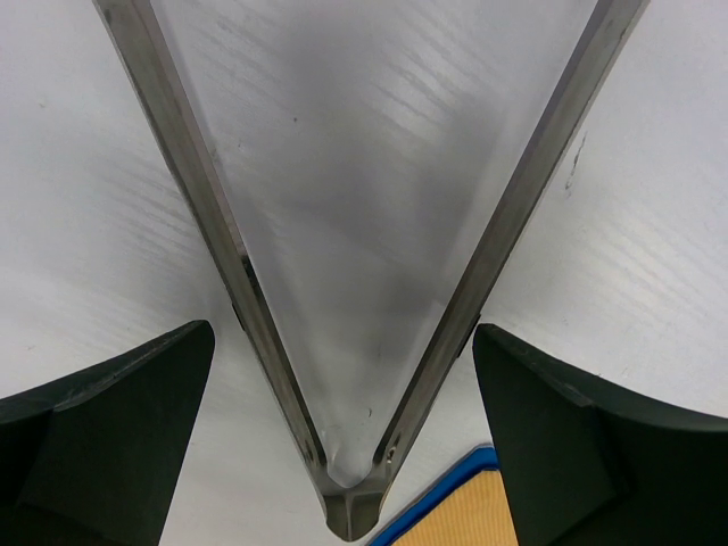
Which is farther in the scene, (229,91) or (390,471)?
(390,471)

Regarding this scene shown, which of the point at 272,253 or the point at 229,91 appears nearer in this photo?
the point at 229,91

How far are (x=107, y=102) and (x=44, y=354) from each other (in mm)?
95

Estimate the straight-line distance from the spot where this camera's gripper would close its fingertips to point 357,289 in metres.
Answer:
0.015

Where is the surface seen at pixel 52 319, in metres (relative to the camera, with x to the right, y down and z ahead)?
(-0.107, 0.014, 0.153)

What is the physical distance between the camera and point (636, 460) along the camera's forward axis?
62mm

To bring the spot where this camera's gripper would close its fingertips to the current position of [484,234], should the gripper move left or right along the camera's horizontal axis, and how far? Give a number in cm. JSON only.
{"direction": "right", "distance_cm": 4.6}

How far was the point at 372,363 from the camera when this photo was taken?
167 mm

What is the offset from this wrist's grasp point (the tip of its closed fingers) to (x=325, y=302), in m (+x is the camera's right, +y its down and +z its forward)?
(-0.006, -0.009, 0.005)

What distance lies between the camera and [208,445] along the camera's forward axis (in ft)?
0.598

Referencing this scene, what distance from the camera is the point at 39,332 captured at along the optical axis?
6.12 inches

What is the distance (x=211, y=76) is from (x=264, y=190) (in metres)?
0.034

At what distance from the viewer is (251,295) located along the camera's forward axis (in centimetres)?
15.2

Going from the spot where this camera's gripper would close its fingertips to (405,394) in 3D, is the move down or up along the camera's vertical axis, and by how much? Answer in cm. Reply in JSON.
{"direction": "down", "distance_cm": 2.8}

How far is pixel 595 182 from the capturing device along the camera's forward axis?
0.458ft

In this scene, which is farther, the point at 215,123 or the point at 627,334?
the point at 627,334

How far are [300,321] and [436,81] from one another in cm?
8.9

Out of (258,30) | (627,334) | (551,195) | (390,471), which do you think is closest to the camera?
(258,30)

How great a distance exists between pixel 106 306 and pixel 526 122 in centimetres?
14.9

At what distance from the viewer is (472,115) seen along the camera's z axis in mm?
129

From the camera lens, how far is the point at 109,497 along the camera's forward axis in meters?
0.090

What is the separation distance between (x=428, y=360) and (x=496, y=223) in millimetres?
57

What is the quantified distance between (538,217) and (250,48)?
0.330ft

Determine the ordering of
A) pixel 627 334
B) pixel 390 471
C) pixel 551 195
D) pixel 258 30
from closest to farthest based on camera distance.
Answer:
pixel 258 30
pixel 551 195
pixel 627 334
pixel 390 471

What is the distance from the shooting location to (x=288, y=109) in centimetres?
12.6

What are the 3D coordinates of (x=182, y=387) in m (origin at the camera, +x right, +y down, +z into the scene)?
(-0.051, 0.031, 0.127)

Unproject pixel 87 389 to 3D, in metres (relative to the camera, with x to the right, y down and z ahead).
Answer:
(-0.054, 0.022, 0.088)
